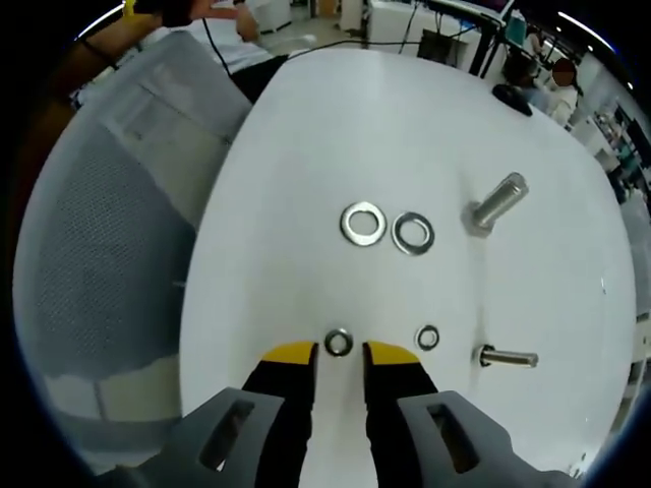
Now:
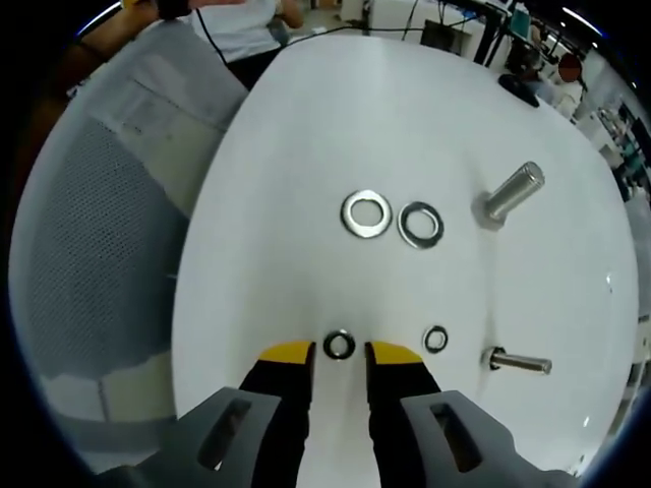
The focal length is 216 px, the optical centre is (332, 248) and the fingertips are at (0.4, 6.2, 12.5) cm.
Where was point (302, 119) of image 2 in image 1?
[304, 133]
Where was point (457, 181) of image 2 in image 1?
[448, 191]
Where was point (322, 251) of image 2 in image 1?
[323, 258]
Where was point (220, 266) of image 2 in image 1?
[226, 274]
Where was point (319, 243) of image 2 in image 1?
[320, 251]
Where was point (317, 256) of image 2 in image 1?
[318, 263]
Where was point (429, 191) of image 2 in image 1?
[422, 202]
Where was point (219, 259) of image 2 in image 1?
[225, 267]
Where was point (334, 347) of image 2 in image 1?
[334, 345]
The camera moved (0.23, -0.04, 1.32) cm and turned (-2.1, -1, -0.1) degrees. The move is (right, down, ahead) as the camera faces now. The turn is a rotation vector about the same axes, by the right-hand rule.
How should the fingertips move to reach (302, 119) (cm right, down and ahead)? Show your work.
Match in image 1: (304, 133)
Lens distortion: too large to triangulate
Estimated depth ≈ 17.7 cm
Right of the camera ≈ -2.8 cm
Down from the camera ≈ -12.2 cm
Offset = (right, down, depth) - fingertips = (-2.8, -12.2, 17.7) - (0.4, 6.2, 12.5) = (-3.2, -18.4, 5.2) cm
Between the fingers? no
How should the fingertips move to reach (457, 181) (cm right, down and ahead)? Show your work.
Match in image 1: (448, 191)
Lens distortion: too large to triangulate
Estimated depth ≈ 15.2 cm
Right of the camera ≈ 10.4 cm
Down from the camera ≈ -5.6 cm
Offset = (right, down, depth) - fingertips = (10.4, -5.6, 15.2) - (0.4, 6.2, 12.5) = (10.0, -11.8, 2.7) cm
Between the fingers? no
